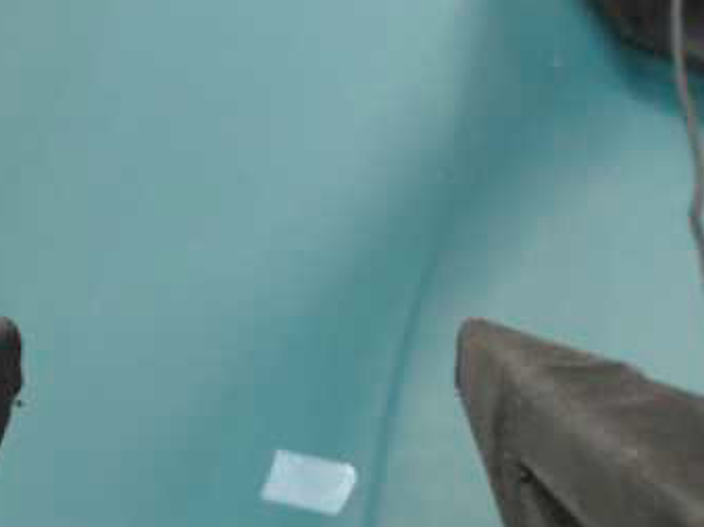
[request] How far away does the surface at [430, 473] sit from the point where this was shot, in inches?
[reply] It's about 17.5in away.
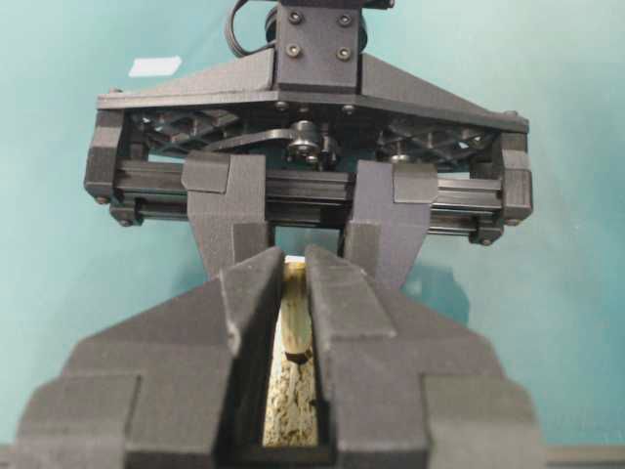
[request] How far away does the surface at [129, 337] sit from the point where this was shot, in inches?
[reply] It's about 3.6in away.
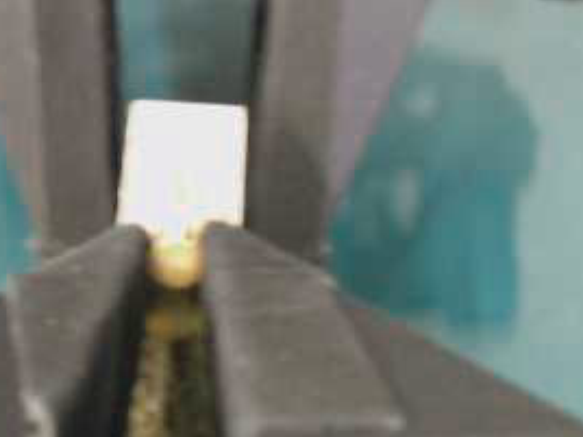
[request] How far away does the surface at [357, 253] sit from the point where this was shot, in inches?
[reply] It's about 9.9in away.
